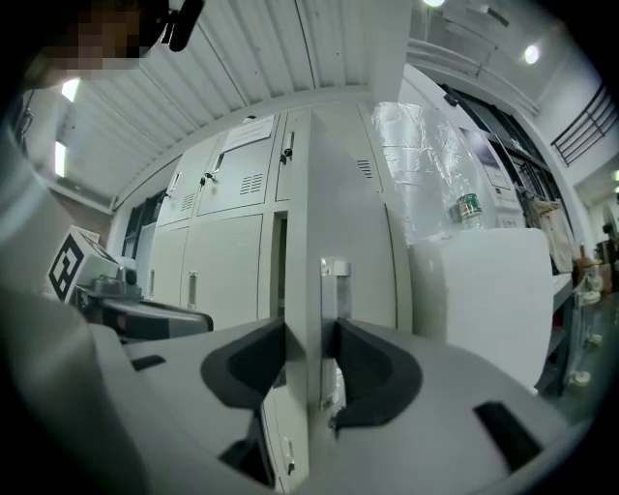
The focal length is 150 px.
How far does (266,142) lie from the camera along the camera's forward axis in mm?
416

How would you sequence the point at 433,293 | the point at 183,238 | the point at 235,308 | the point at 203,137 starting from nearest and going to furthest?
the point at 433,293, the point at 235,308, the point at 183,238, the point at 203,137

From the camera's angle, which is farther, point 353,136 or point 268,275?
point 353,136

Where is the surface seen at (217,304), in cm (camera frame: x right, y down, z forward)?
(-24.2, 14.3, 31.8)

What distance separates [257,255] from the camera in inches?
12.82

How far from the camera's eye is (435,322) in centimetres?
19.9

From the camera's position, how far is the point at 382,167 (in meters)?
0.321

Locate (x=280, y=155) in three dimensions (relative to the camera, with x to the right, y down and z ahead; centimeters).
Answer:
(-9.8, -27.7, 38.8)

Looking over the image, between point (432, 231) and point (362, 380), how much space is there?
408 mm

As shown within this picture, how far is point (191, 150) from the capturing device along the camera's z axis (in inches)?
21.06

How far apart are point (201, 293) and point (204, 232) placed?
0.580 ft

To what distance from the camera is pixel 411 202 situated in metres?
0.352

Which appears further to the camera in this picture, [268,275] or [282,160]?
[282,160]

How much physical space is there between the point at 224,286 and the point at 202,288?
0.278ft

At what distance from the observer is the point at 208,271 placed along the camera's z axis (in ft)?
1.128

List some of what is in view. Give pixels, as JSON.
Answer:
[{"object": "metal handle", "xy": [334, 285]}, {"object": "pale grey sheet-metal locker door", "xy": [360, 218]}]

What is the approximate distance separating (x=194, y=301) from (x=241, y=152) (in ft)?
1.651

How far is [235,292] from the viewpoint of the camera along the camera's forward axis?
316 mm
